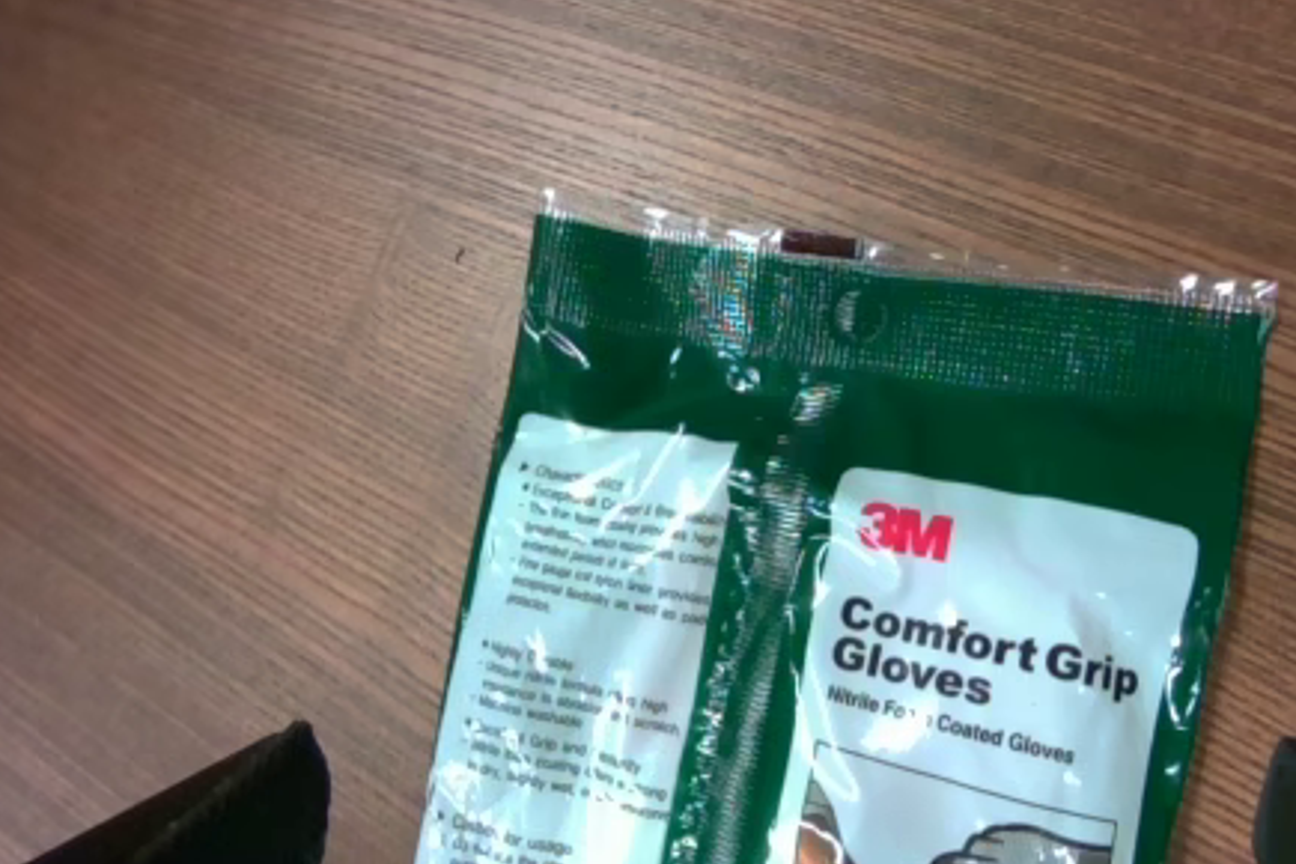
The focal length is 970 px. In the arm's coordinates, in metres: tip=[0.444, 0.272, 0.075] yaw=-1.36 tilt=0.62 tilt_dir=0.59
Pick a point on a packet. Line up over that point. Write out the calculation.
Packet: pixel (865, 493)
Spot straight below the gripper: (898, 698)
Offset right in the image ≈ -0.006 m
Offset up in the image ≈ 0.034 m
Image right, in the arm's axes = (cos(yaw), sin(yaw)) = (cos(-1.36), sin(-1.36)) = (0.209, -0.978)
Image up, in the arm's axes = (-sin(yaw), cos(yaw)) = (0.978, 0.209)
Move = offset right × image right + offset up × image up = -0.006 × (0.209, -0.978) + 0.034 × (0.978, 0.209) = (0.032, 0.013) m
Goal = tip + move = (0.444, 0.272) + (0.032, 0.013) = (0.476, 0.285) m
Length of the move = √(0.032² + 0.013²) = 0.035 m
Lined up already (within 0.02 m)? 0.035 ≥ 0.02, so no
